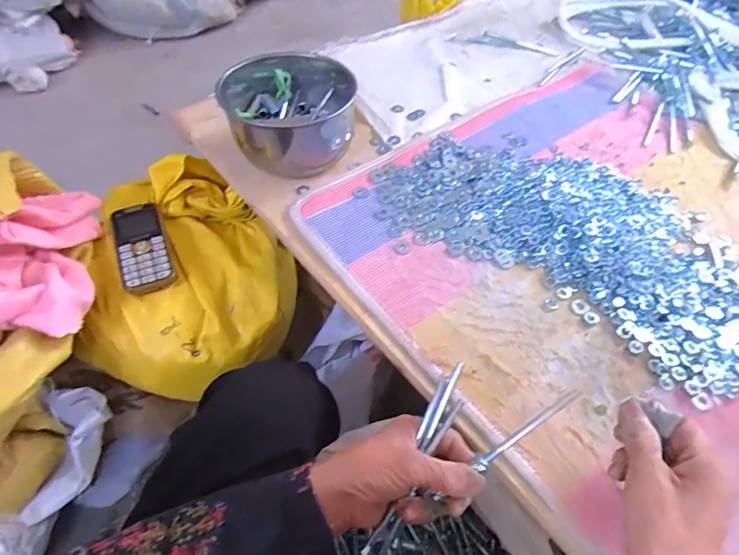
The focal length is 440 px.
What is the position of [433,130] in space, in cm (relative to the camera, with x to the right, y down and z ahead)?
(9.5, -21.3, 62.8)

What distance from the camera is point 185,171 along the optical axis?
592 millimetres

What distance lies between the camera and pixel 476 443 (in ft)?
1.20

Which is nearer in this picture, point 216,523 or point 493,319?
point 216,523

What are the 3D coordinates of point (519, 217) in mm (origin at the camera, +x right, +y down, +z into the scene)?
(177, -70, 501)

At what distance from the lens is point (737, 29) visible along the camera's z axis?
0.79 meters

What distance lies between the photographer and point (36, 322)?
468mm

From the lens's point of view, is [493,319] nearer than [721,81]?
Yes

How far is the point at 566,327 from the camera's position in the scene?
0.44m

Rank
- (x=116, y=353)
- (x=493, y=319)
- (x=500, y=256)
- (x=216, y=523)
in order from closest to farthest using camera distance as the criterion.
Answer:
(x=216, y=523) → (x=493, y=319) → (x=500, y=256) → (x=116, y=353)

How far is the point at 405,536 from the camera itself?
0.49 metres

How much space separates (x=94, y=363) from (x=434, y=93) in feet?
1.97

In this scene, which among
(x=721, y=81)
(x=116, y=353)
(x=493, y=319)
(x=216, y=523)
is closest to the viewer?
(x=216, y=523)

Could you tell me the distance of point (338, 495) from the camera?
1.073 ft

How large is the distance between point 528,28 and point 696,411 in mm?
785

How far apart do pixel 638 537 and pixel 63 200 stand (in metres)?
0.65

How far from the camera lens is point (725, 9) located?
33.66 inches

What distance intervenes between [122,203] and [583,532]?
0.62 metres

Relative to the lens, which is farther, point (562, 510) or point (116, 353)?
point (116, 353)

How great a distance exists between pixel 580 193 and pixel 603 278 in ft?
0.38

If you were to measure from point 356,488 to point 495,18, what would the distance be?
923 mm

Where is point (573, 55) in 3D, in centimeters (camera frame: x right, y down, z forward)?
(38.1, -41.3, 79.0)

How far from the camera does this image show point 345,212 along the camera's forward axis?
52.5 cm
